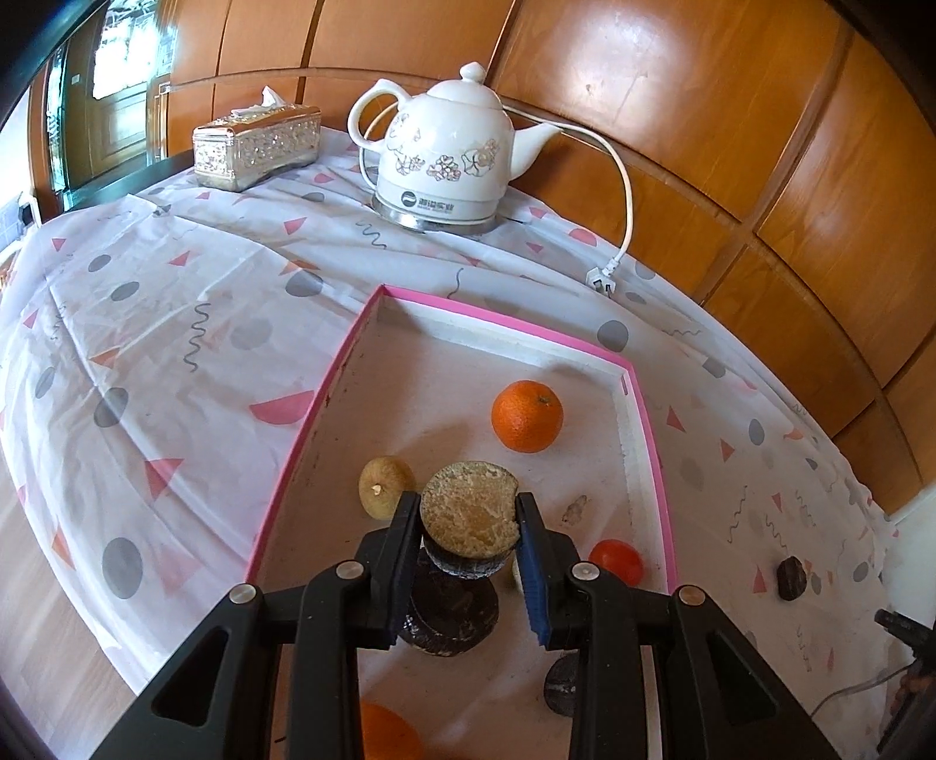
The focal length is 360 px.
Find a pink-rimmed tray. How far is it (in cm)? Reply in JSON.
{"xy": [638, 404], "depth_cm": 22.6}
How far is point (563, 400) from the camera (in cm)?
24.1
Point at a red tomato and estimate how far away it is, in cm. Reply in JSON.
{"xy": [618, 562], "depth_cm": 15.3}
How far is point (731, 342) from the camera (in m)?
0.393
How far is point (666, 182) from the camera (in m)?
0.335
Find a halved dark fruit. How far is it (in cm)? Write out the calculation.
Position in the image: (468, 518)
Opposite edges: (422, 520), (515, 519)
Apparent size = √((515 − 422)² + (520 − 519)²) = 93 px
Real size ≈ 2.7 cm
Depth = focal length × real size / apparent size = 360 × 2.7 / 93 = 10.5 cm
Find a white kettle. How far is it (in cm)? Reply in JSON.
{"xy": [451, 164], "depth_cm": 29.7}
